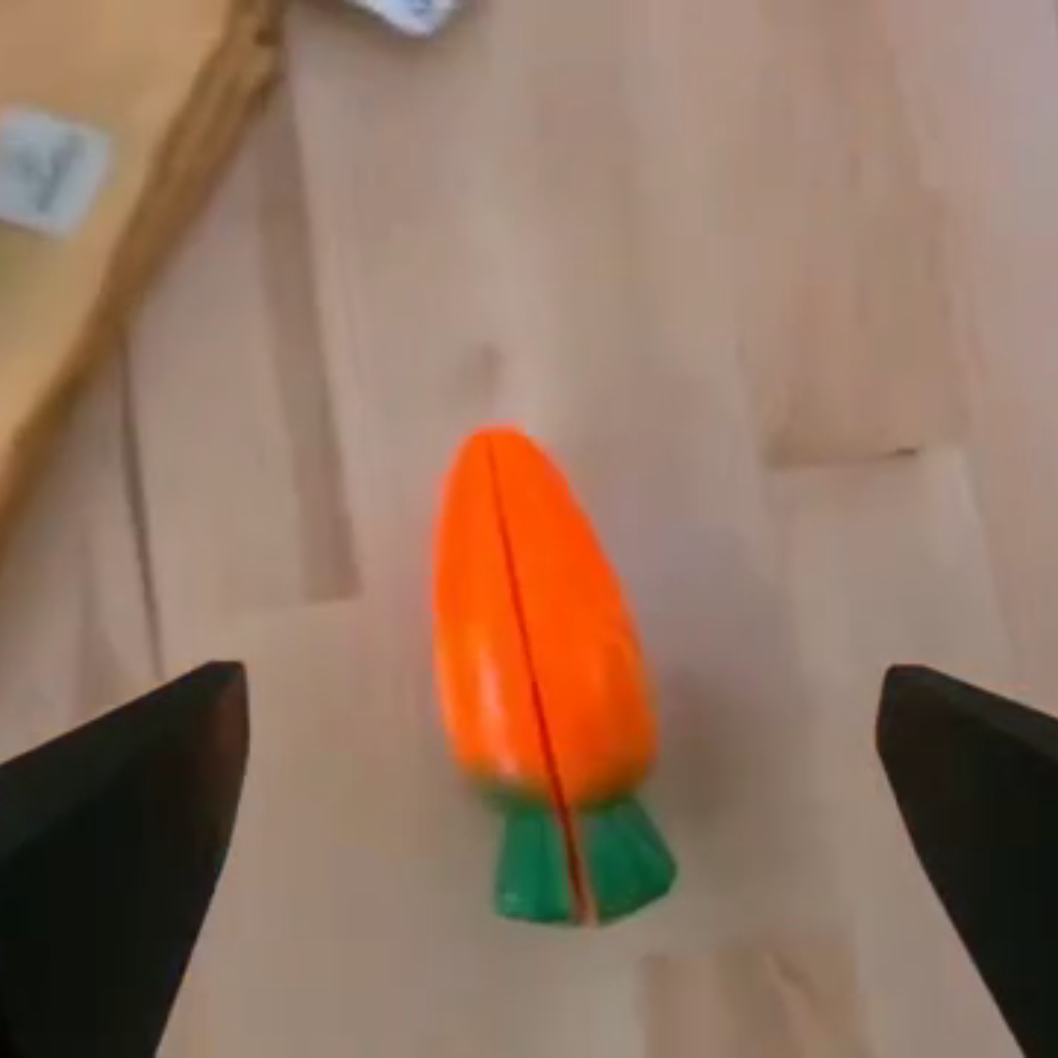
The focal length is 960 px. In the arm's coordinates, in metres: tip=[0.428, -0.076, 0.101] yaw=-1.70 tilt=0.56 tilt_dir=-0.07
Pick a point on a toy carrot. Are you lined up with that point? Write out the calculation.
Toy carrot: at (536, 662)
Where the gripper would land: (555, 718)
Gap right in the picture ~ -0.003 m
Gap up in the picture ~ 0.009 m
Picture right, in the arm's axes = (cos(yaw), sin(yaw)) = (cos(-1.70), sin(-1.70)) = (-0.129, -0.992)
Picture up, in the arm's axes = (-sin(yaw), cos(yaw)) = (0.992, -0.129)
Move = gap right * picture right + gap up * picture up = -0.003 * (-0.129, -0.992) + 0.009 * (0.992, -0.129) = (0.009, 0.002) m
Goal = tip + move = (0.428, -0.076) + (0.009, 0.002) = (0.437, -0.074) m
Length of the move = sqrt(0.009**2 + 0.002**2) = 0.009 m
Lined up (within 0.02 m)? 0.009 < 0.02, so yes
